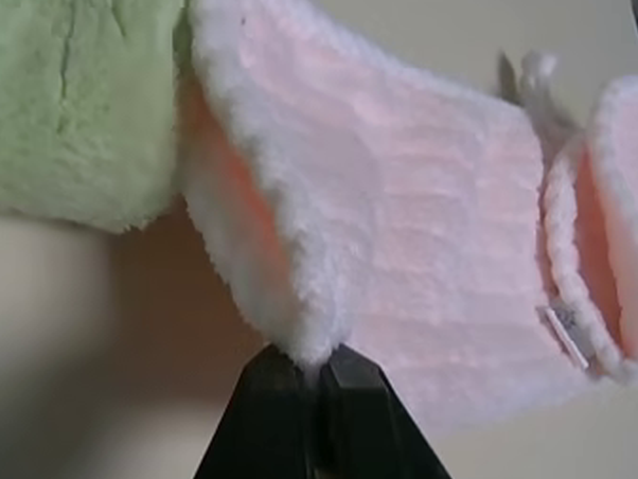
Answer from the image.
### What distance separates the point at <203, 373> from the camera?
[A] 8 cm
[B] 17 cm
[B] 17 cm

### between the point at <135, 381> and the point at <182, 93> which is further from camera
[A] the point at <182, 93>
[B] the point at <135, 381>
[B] the point at <135, 381>

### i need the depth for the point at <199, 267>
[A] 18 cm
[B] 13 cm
[A] 18 cm

